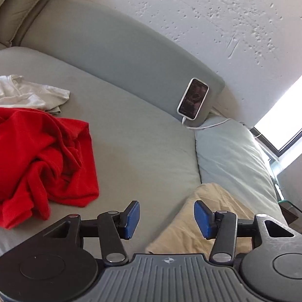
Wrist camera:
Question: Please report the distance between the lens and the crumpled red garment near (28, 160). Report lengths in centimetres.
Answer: approx. 15.7 centimetres

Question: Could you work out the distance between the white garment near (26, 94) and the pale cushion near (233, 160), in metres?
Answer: approx. 0.590 metres

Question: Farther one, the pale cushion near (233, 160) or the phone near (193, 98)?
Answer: the phone

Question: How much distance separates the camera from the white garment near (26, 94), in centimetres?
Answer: approx. 28.3 centimetres

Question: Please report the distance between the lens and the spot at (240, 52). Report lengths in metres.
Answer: approx. 0.686 metres

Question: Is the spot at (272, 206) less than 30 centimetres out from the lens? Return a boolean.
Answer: false

